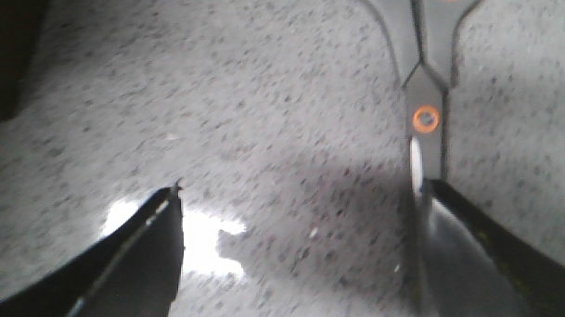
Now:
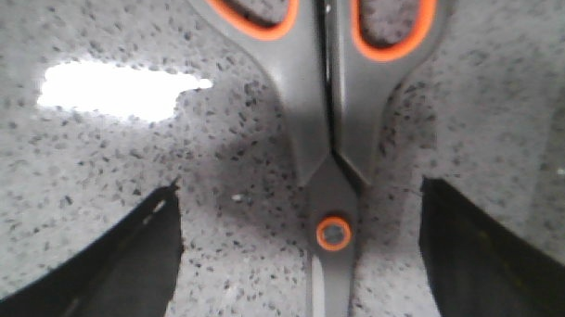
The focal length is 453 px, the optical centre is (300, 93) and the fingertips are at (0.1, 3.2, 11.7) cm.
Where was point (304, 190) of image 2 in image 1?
[403, 88]
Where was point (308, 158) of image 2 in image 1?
[405, 66]
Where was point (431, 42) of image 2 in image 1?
out of view
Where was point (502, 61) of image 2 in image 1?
[533, 10]
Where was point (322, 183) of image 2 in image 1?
[415, 84]
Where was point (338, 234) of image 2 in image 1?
[429, 120]
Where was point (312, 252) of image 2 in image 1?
[410, 136]
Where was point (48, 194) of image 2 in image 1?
[231, 99]
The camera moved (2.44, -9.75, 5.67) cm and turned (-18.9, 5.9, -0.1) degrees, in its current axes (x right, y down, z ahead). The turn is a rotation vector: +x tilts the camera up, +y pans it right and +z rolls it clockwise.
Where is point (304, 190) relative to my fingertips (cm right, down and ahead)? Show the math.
In image 1: (403, 88)
Lens distortion: small
With the camera's turn undone = (403, 88) rotated by (18.9, -5.9, 0.1) degrees = (359, -66)
Disparity in y = -66 - 190 = -256 px
Pixels from centre = -66 - 93 = -159 px
Depth = (focal length × move down - pixels from centre × move ahead) / disparity = (453 × (-9.75) - (-159) × 5.67) / (-256) = (-4416.75 - (-901.53)) / (-256) = -3515.22 / (-256) = 13.7 cm
Right of the camera = (x - centre x) × depth / focal length = (304 - 300) × 13.7 / 453 = 0.1 cm
Down from the camera = (y - centre y) × depth / focal length = (190 - 93) × 13.7 / 453 = 2.9 cm
Offset = (right, down, depth) - fingertips = (0.1, 2.9, 13.7) - (0.1, 3.2, 11.7) = (0.0, -0.3, 2.0) cm
Between the fingers? no
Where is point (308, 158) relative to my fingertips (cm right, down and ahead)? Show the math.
In image 1: (405, 66)
Lens distortion: small
With the camera's turn undone = (405, 66) rotated by (18.9, -5.9, 0.1) degrees = (363, -91)
Disparity in y = -91 - 158 = -249 px
Pixels from centre = -91 - 93 = -184 px
Depth = (focal length × move down - pixels from centre × move ahead) / disparity = (453 × (-9.75) - (-184) × 5.67) / (-249) = (-4416.75 - (-1043.28)) / (-249) = -3373.47 / (-249) = 13.5 cm
Right of the camera = (x - centre x) × depth / focal length = (308 - 300) × 13.5 / 453 = 0.2 cm
Down from the camera = (y - centre y) × depth / focal length = (158 - 93) × 13.5 / 453 = 1.9 cm
Offset = (right, down, depth) - fingertips = (0.2, 1.9, 13.5) - (0.1, 3.2, 11.7) = (0.1, -1.3, 1.8) cm
Between the fingers? no
